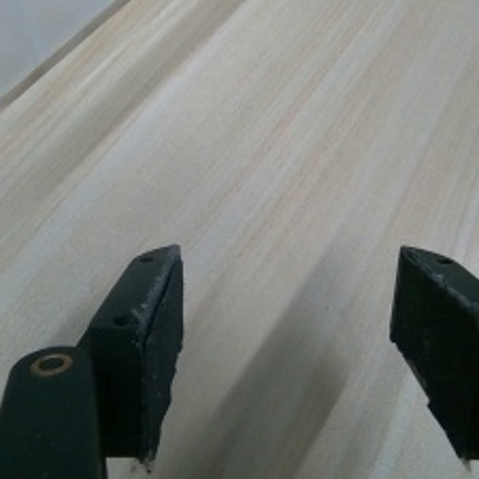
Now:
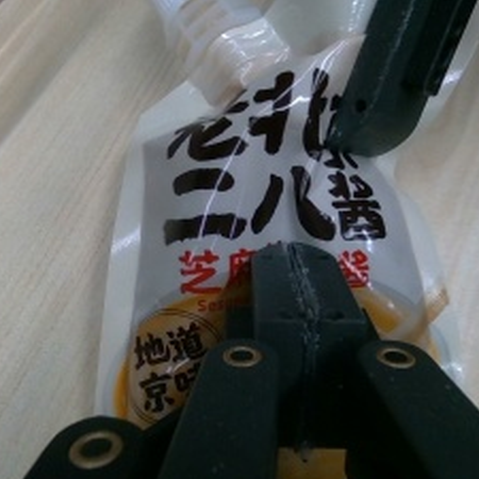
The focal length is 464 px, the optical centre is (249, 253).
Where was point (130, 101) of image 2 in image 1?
out of view
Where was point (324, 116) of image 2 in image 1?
out of view
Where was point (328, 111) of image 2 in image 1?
out of view
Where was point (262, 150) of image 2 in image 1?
out of view
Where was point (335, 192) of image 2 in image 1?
out of view
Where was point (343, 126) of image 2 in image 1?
moved
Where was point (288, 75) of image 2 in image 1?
out of view
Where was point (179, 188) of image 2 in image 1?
out of view
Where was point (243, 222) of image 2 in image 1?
out of view
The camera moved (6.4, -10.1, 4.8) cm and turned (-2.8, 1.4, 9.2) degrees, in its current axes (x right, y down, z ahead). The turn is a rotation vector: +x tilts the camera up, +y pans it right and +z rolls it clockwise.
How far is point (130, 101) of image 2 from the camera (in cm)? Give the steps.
In image 1: out of view, so can't triangulate
Estimated depth: about 13.8 cm
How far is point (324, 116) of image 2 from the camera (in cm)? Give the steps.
In image 1: out of view, so can't triangulate
Estimated depth: about 9.0 cm
